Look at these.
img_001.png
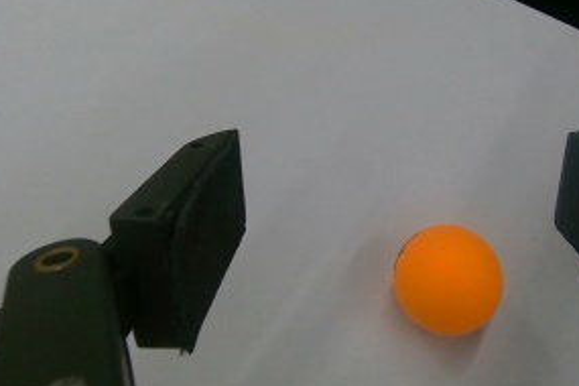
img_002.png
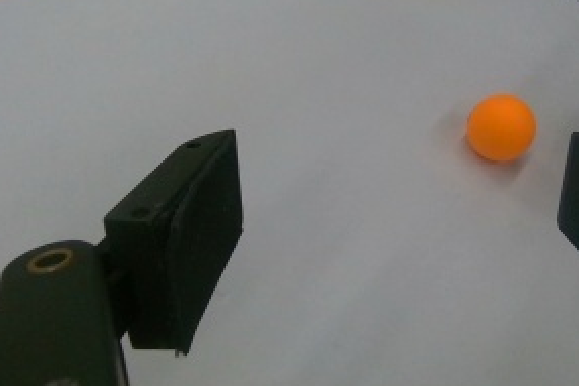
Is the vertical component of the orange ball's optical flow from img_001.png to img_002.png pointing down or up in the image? up
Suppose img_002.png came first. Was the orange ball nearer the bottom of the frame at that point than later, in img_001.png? no
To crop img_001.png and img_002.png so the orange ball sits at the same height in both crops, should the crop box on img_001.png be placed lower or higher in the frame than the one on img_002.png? lower
